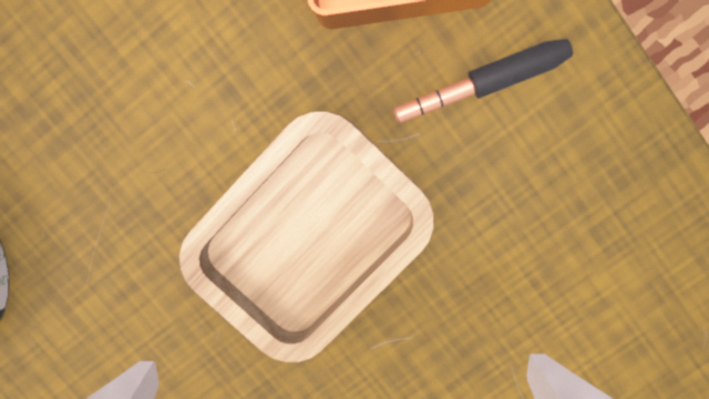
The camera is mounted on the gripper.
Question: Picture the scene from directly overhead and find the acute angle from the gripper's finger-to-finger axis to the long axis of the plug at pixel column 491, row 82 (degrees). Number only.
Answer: 21

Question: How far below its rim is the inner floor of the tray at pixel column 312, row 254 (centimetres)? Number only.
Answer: 1.2

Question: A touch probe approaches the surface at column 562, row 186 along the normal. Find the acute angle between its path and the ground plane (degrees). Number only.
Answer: 90

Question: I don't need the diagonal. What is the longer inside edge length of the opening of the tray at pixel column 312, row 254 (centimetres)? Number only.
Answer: 6.8

